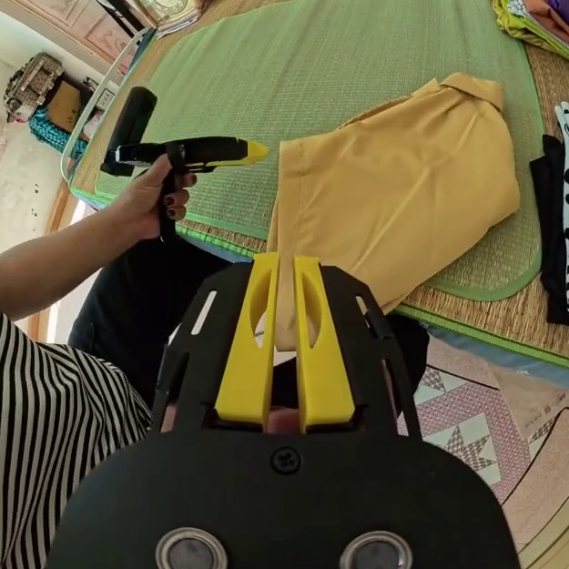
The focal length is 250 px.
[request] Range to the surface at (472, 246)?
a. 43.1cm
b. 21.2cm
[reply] b. 21.2cm
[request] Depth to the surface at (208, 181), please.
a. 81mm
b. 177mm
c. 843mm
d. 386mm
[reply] d. 386mm
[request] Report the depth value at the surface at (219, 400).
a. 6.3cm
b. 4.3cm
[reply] a. 6.3cm
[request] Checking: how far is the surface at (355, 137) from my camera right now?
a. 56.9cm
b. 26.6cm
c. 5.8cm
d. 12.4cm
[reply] b. 26.6cm
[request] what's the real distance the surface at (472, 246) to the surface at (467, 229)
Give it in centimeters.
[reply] 1.9cm
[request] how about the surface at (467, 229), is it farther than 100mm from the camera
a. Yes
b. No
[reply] a. Yes
